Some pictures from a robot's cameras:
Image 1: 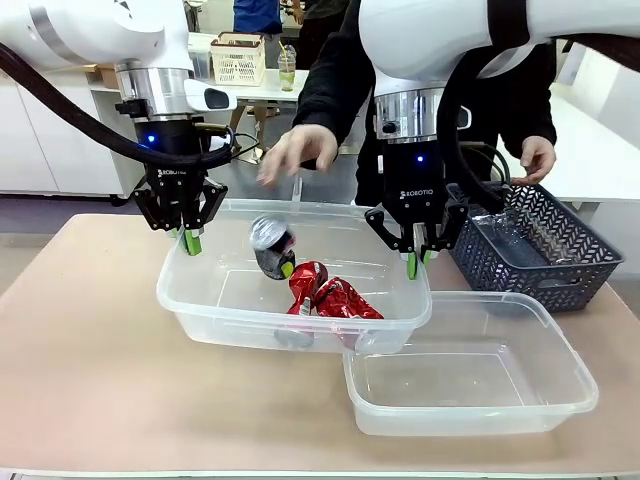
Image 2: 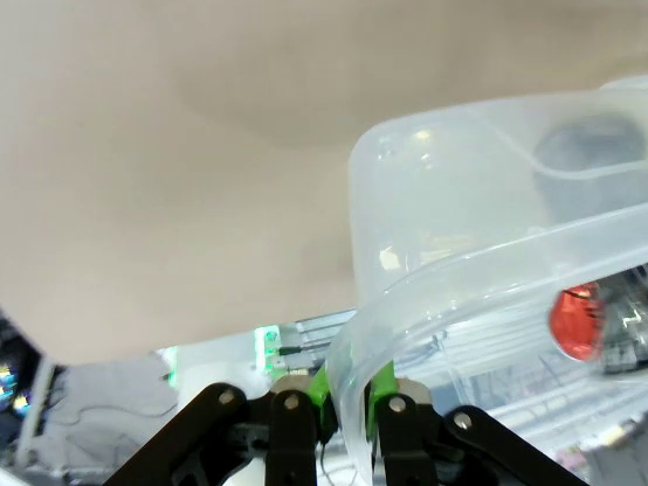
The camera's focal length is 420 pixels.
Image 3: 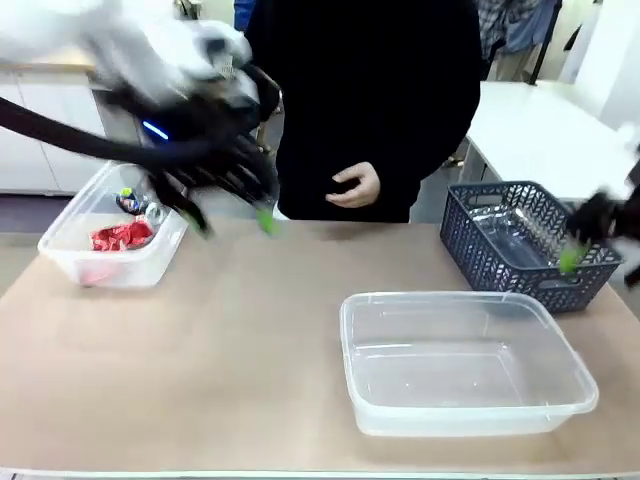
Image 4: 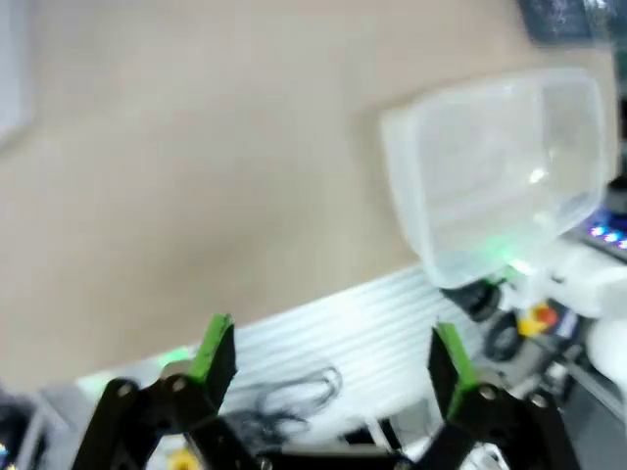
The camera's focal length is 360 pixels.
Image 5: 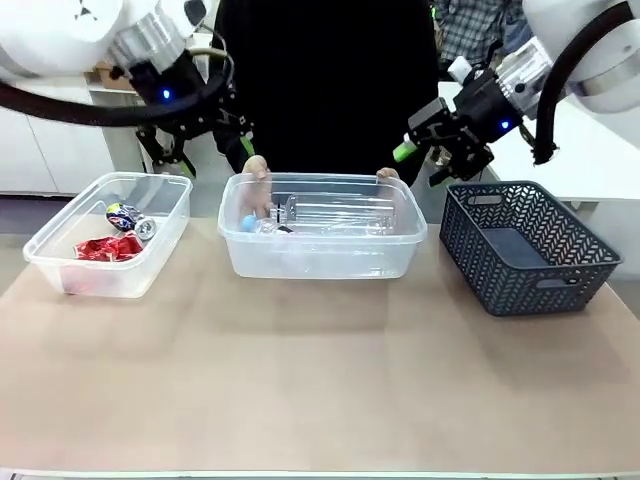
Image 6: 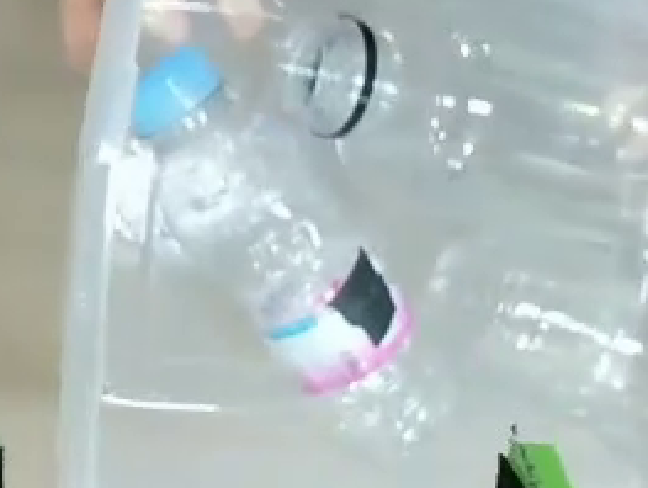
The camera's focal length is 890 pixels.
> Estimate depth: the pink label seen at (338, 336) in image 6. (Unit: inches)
Maybe 11.5 inches.
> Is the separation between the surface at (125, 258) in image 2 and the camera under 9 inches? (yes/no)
no
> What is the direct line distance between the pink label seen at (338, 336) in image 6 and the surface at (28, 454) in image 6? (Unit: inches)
They're about 7.9 inches apart.
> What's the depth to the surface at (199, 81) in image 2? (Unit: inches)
Around 10.7 inches.
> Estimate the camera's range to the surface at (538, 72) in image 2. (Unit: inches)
I'd say 11.2 inches.
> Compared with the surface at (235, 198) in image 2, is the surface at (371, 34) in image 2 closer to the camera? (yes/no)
yes
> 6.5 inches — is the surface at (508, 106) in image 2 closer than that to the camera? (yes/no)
no
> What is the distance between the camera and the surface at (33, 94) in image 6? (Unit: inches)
Around 15.2 inches.
